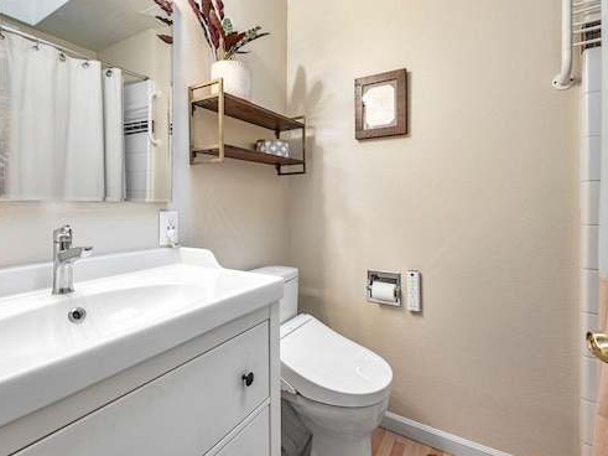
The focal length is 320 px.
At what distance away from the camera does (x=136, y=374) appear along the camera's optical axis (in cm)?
54

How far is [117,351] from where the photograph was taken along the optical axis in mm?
477

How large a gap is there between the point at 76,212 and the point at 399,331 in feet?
4.65

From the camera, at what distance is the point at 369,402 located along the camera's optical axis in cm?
107

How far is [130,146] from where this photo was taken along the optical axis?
3.40 feet

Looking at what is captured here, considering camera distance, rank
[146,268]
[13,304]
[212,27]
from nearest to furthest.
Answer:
1. [13,304]
2. [146,268]
3. [212,27]

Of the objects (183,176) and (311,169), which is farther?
(311,169)

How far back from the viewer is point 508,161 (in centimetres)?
134

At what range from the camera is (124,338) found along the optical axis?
0.48m

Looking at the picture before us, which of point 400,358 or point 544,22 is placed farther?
point 400,358

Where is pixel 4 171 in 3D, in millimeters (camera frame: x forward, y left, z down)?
(752, 761, -144)

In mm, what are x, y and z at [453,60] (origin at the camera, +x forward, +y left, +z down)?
(1396, -641, -729)

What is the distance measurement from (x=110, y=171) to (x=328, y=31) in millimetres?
1342

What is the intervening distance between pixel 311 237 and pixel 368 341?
0.61 m

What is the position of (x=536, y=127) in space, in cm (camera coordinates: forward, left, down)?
(128, -89, -39)

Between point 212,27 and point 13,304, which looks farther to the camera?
point 212,27

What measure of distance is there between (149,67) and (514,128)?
142cm

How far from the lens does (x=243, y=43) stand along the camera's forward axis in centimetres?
130

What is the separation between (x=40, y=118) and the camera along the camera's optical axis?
0.81 m

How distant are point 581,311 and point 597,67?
0.84m

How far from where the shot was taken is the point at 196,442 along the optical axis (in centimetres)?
66

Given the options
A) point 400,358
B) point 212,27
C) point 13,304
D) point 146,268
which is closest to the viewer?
point 13,304

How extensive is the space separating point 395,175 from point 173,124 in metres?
1.01
